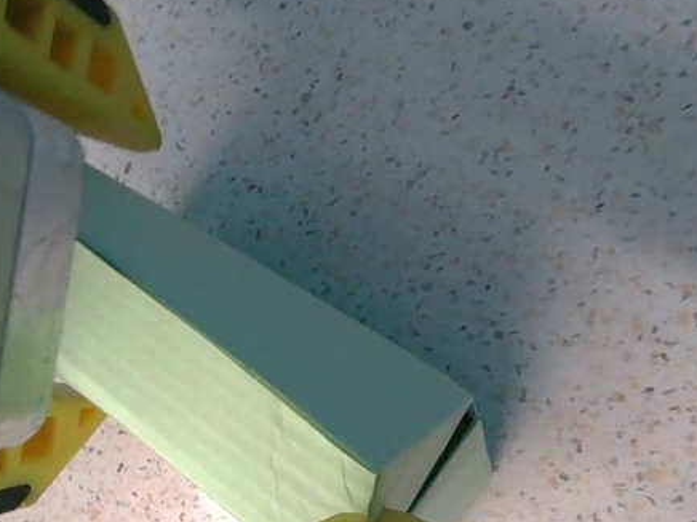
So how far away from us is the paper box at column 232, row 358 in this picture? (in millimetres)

108mm

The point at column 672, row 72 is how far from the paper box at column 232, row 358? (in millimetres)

162mm

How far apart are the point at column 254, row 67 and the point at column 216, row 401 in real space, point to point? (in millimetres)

172mm

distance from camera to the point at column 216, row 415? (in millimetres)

110mm

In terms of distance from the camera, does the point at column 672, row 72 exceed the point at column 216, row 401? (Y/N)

Y

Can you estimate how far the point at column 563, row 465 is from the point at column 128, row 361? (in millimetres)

135mm

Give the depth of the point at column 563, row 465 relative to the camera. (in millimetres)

188mm

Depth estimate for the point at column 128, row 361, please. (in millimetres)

125mm

